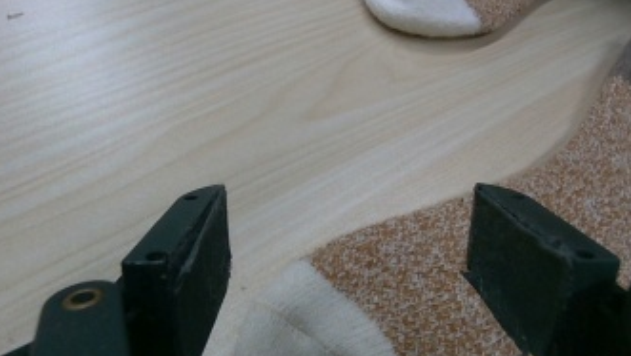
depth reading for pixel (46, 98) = 19.5 centimetres
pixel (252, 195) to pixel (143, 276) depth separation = 10.7 centimetres
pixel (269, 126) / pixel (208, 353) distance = 10.4 centimetres
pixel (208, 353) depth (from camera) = 13.5 centimetres
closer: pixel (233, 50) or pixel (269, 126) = pixel (269, 126)
